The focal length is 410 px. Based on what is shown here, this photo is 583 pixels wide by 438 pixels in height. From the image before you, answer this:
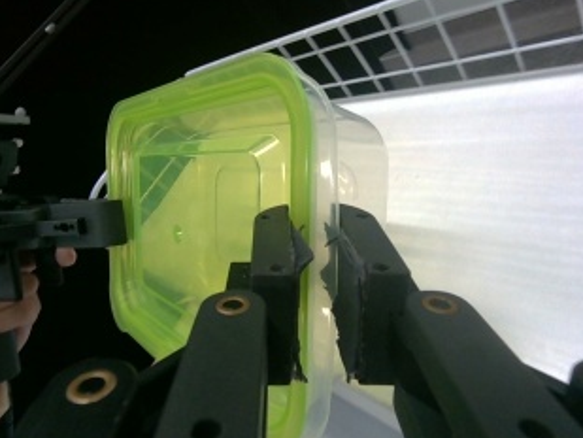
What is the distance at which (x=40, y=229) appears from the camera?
22.3 cm

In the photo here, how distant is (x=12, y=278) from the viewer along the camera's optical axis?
8.94 inches

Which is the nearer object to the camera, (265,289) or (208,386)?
(208,386)

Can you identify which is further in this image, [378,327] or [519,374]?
[378,327]

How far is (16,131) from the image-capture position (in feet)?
0.92

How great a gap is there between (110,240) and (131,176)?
41 mm

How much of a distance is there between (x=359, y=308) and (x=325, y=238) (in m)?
0.03

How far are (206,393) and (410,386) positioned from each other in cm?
3.6

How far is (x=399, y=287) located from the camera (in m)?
0.07

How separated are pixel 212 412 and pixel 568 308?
0.31 metres

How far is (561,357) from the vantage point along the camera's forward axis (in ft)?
0.92

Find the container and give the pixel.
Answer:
(199, 189)

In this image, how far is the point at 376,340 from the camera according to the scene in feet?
0.25

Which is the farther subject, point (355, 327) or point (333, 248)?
point (333, 248)

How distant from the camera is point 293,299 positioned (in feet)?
0.24

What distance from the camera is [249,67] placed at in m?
0.14

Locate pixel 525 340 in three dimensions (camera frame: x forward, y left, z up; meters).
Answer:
(0.298, -0.167, -0.087)

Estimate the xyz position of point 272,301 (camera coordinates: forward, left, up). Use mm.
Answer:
(74, 3, -15)
